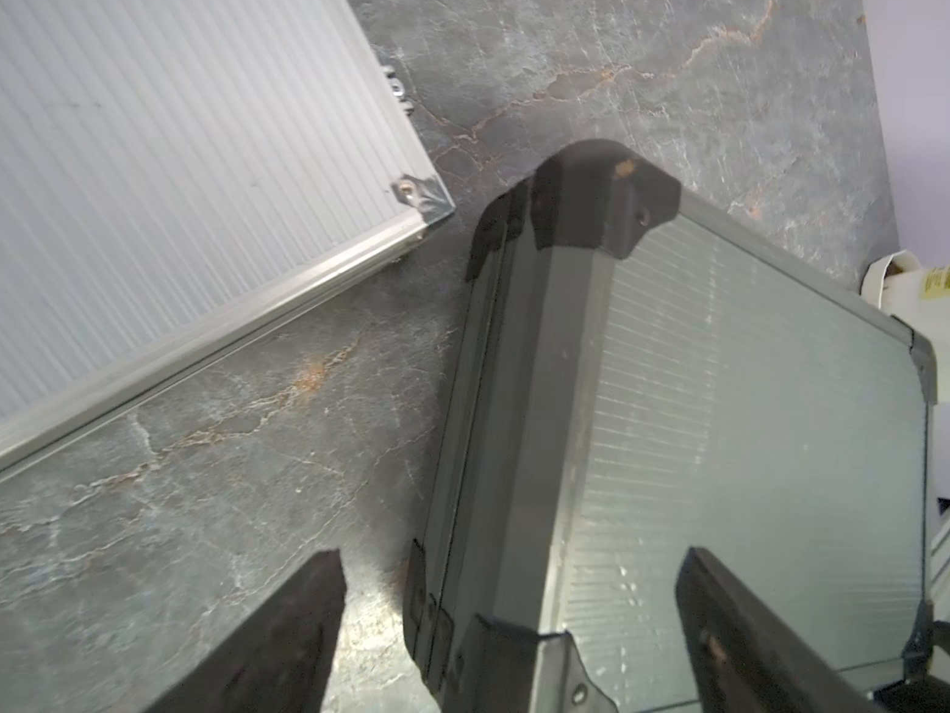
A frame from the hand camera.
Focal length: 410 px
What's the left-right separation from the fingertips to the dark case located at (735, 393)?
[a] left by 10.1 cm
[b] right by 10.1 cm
b

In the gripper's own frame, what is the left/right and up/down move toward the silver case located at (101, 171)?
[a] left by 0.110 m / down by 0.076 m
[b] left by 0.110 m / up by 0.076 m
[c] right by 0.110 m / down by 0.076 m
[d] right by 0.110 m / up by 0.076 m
b

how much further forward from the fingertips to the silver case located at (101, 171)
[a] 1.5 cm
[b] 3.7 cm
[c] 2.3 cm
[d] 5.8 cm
d

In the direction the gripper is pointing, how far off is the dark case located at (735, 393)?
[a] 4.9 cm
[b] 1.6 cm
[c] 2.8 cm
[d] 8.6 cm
d

